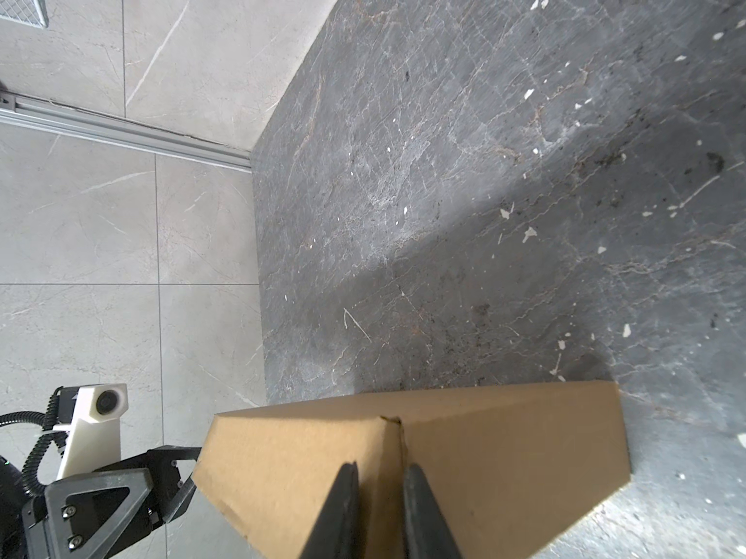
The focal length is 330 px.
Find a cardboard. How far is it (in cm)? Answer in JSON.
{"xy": [519, 453], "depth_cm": 12.5}
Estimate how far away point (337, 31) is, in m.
0.42
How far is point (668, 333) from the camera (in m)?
0.17
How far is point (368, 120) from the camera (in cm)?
37.5
